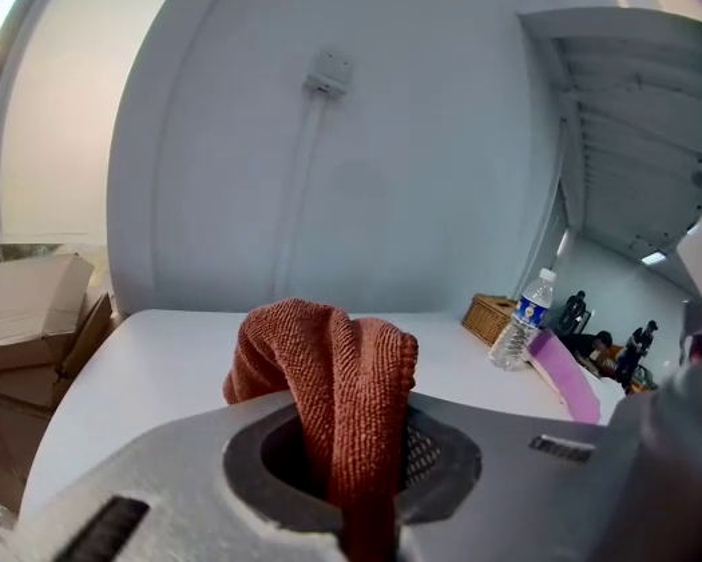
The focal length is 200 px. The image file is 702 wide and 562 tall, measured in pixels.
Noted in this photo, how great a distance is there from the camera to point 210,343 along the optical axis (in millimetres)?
255

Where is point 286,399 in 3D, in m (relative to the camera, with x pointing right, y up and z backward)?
(-0.030, -0.056, -0.085)

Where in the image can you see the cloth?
(333, 372)

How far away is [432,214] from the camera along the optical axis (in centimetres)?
57.2

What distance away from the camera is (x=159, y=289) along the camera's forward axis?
31.1 centimetres

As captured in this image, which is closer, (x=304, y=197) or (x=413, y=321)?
(x=304, y=197)

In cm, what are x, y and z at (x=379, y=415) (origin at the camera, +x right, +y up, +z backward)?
(1.2, -5.4, -7.1)

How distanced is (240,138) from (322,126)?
168 mm

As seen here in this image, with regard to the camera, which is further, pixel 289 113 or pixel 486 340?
pixel 486 340

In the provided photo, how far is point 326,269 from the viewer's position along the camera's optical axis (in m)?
0.493

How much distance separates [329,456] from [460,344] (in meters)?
0.459

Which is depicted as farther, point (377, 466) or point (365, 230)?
point (365, 230)

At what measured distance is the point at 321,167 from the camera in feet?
1.295

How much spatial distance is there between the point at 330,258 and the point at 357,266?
0.078 metres

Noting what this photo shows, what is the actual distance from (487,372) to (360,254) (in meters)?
0.398

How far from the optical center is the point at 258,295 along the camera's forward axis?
436 mm

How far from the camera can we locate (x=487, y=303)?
47.8 centimetres

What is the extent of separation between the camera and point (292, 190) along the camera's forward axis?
0.387 metres
